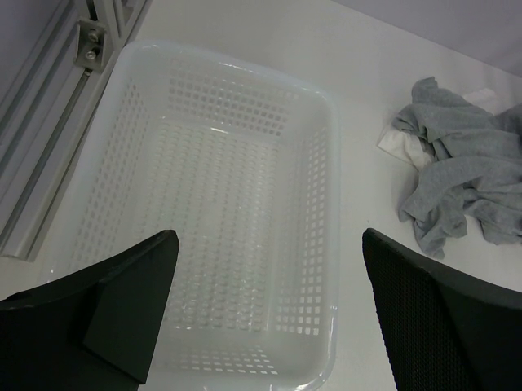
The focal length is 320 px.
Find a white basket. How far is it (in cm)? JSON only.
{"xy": [213, 147], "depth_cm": 44.8}
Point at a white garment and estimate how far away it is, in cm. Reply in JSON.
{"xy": [403, 146], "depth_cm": 53.8}
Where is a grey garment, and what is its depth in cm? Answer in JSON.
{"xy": [474, 179], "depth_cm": 50.3}
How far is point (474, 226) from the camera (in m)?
0.539
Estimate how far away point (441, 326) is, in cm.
8.0
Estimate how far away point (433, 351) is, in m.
0.085
